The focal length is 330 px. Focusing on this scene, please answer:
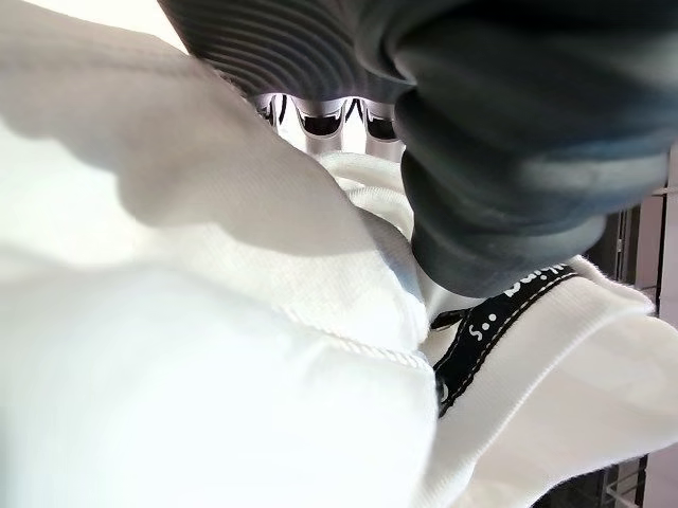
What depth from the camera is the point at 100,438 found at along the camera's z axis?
90 mm

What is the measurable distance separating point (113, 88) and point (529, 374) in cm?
12.5

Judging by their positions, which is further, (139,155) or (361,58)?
(139,155)

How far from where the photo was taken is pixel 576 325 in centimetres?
8.2

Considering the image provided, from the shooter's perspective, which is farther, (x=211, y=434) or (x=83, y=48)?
(x=211, y=434)

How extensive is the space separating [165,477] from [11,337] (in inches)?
2.27

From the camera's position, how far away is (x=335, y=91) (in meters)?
0.089

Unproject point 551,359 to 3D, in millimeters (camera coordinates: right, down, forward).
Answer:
(53, 21, 87)

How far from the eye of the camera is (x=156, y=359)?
0.096 m

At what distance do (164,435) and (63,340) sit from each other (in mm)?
39

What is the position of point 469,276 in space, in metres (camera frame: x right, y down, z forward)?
(0.030, 0.000, 0.081)

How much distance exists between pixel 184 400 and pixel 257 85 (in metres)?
0.094

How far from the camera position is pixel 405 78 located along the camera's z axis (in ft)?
0.226

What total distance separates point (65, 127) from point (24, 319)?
2.14 inches

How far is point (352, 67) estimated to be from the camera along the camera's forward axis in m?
0.083

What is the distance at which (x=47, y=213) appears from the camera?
0.302 feet

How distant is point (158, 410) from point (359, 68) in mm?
108

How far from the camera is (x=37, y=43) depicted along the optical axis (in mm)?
68

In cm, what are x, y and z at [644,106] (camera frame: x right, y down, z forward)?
(3.2, -1.9, 3.6)

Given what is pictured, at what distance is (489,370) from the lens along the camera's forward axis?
9.3cm

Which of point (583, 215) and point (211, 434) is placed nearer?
point (583, 215)
